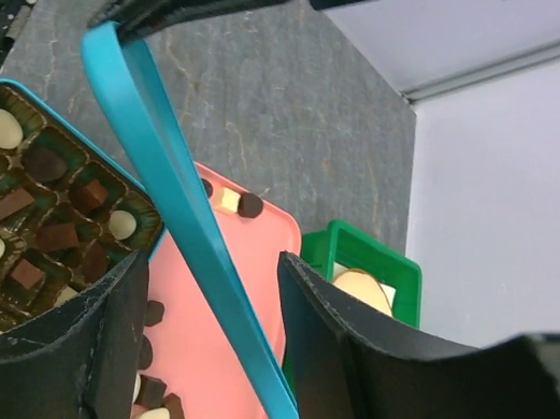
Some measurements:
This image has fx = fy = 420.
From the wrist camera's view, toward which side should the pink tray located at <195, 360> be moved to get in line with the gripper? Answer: right
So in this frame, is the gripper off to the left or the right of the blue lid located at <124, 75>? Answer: right
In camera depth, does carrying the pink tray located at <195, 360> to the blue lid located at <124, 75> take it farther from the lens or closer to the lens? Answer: closer
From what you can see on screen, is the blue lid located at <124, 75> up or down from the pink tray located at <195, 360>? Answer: up
